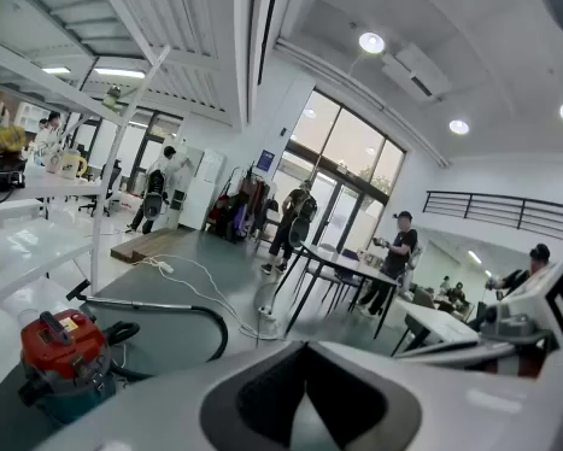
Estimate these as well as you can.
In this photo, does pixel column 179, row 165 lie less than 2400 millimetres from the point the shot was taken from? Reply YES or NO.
NO
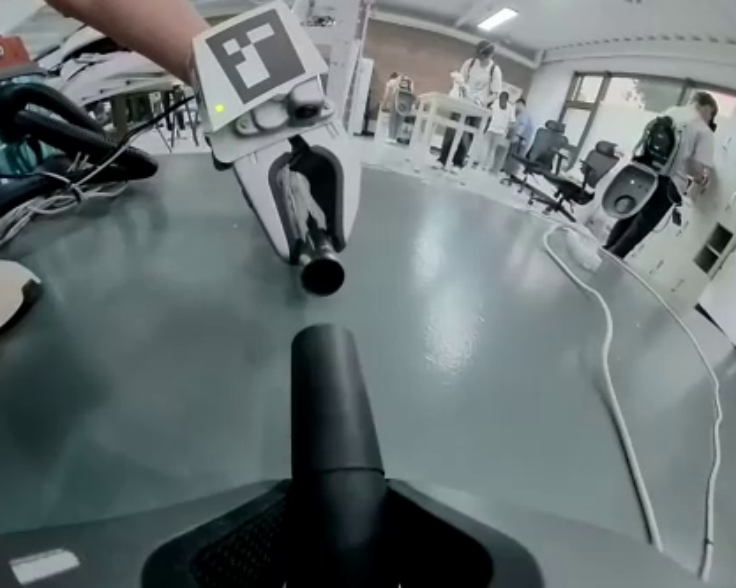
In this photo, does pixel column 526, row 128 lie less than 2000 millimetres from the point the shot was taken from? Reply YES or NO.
NO
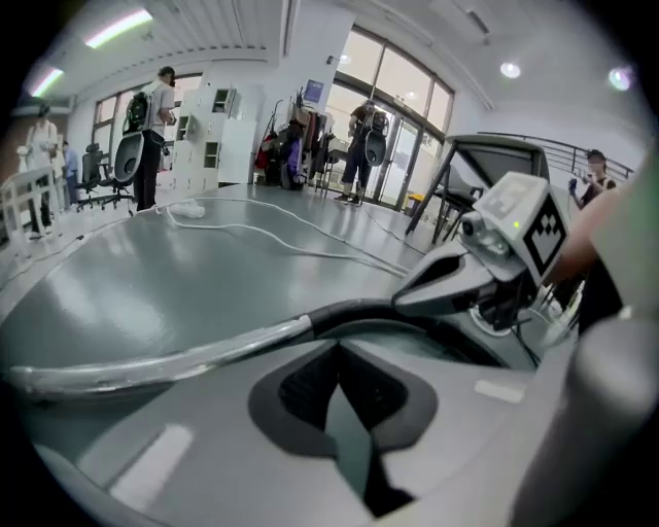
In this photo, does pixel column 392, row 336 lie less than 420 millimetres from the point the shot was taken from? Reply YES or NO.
YES
